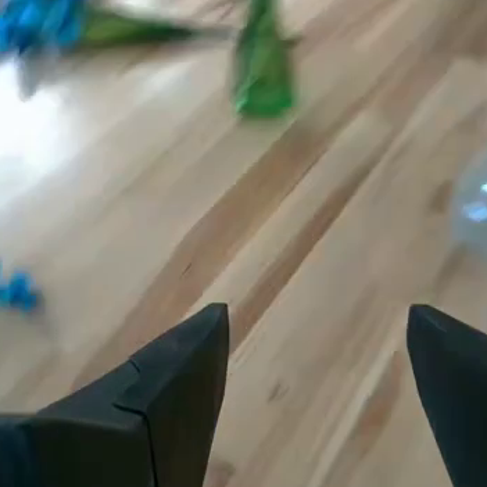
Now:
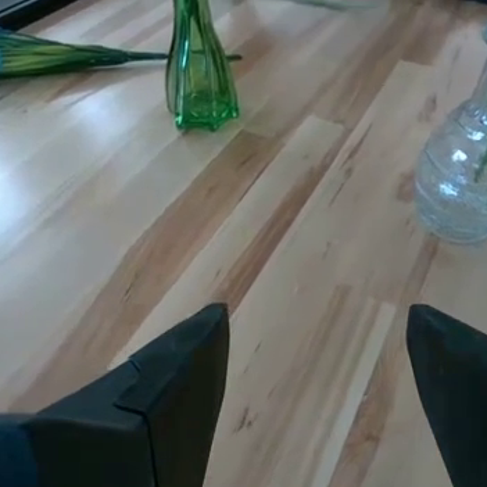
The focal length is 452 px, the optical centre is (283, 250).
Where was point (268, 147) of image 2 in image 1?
[319, 142]
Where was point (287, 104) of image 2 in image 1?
[342, 97]
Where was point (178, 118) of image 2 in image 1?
[238, 104]
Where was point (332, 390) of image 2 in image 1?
[350, 378]
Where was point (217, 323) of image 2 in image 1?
on the gripper
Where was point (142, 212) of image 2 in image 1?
[202, 197]
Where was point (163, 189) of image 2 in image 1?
[221, 175]
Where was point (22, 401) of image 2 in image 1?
[101, 354]
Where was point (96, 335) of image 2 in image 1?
[160, 305]
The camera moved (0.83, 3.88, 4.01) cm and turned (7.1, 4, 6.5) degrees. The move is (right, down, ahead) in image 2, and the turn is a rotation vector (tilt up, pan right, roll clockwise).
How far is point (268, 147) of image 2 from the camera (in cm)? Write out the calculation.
Same point in image 1: (319, 142)
Lens distortion: small
Corrected for the turn = (319, 142) rotated by (-7.1, -4, -6.5) degrees = (278, 198)
Parallax in y = 198 - 147 = 51 px
Pixels from centre = 198 - 250 = -52 px
Depth = (focal length * move down - pixels from centre * move ahead) / parallax = (452 * 3.88 - (-52) * 4.01) / 51 = (1753.76 - (-208.52)) / 51 = 1962.28 / 51 = 38.5 cm
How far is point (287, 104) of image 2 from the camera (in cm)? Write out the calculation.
Same point in image 1: (342, 97)
Lens distortion: small
Corrected for the turn = (342, 97) rotated by (-7.1, -4, -6.5) degrees = (295, 154)
Parallax in y = 154 - 104 = 50 px
Pixels from centre = 154 - 250 = -96 px
Depth = (focal length * move down - pixels from centre * move ahead) / parallax = (452 * 3.88 - (-96) * 4.01) / 50 = (1753.76 - (-384.96)) / 50 = 2138.72 / 50 = 42.8 cm
